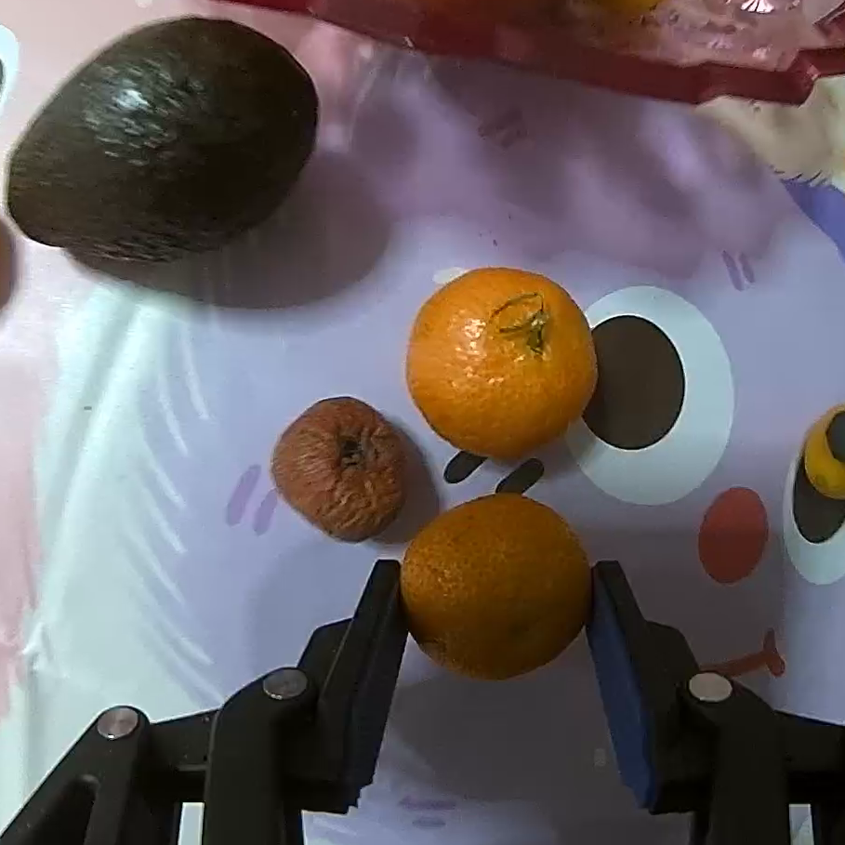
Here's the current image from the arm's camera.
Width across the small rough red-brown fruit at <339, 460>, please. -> 3.0 centimetres.
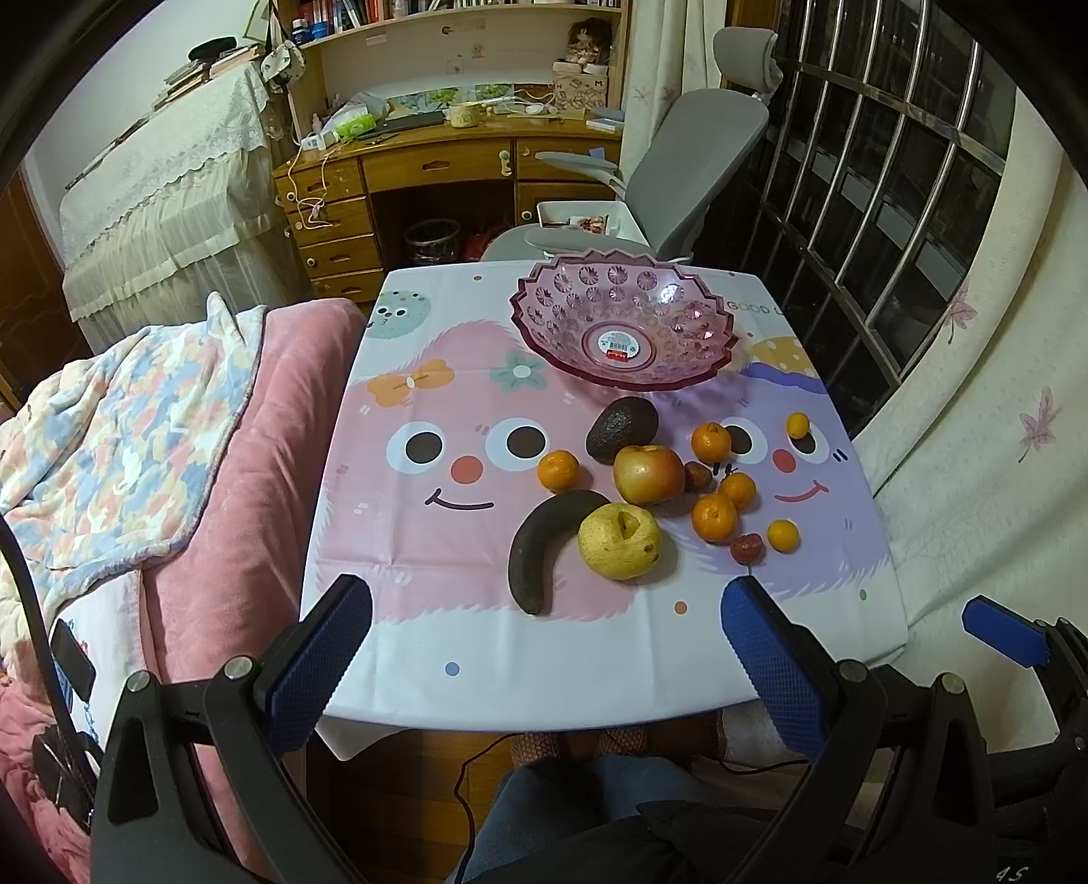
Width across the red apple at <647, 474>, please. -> 6.7 centimetres.
